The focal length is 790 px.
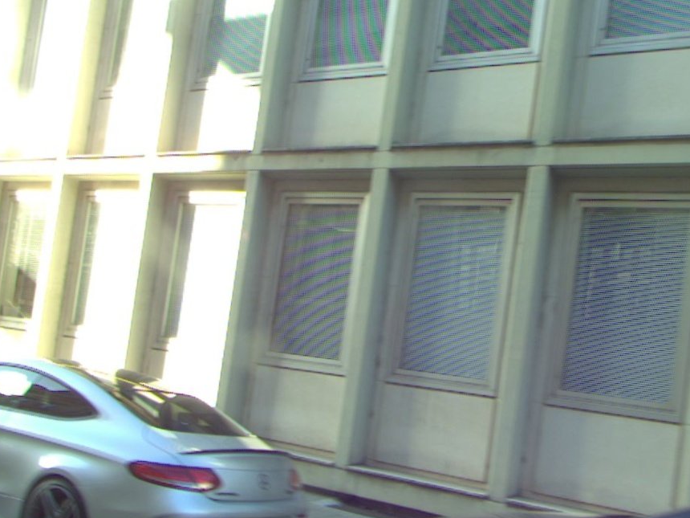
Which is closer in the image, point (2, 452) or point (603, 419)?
point (2, 452)

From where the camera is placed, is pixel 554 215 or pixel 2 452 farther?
pixel 554 215

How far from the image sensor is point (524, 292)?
27.7 ft

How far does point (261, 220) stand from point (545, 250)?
12.8 ft

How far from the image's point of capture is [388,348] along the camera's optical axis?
9.54m

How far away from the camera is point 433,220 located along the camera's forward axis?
31.6 ft

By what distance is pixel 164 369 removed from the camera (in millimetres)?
11291

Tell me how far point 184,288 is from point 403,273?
3590mm

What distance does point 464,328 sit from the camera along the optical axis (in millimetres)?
9119

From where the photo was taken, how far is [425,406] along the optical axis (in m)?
9.11

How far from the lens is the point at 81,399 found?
219 inches

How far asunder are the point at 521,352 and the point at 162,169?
5.96 m

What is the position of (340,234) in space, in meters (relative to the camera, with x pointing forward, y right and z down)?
(12.09, -0.06, -0.35)

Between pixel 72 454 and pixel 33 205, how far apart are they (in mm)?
9249

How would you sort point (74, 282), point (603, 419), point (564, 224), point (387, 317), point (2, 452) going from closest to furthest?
point (2, 452) < point (603, 419) < point (564, 224) < point (387, 317) < point (74, 282)

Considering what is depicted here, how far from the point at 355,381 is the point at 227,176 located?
346cm

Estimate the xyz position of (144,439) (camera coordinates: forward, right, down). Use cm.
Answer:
(514, -133, 115)

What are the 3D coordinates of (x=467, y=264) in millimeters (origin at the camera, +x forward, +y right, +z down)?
(9256, 1428, 76)

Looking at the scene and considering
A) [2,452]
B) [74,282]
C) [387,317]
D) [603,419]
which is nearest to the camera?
[2,452]

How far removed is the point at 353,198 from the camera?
1011 cm

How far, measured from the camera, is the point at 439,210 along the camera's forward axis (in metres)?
9.58

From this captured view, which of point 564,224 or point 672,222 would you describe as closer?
point 672,222

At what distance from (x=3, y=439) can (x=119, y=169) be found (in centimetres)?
703
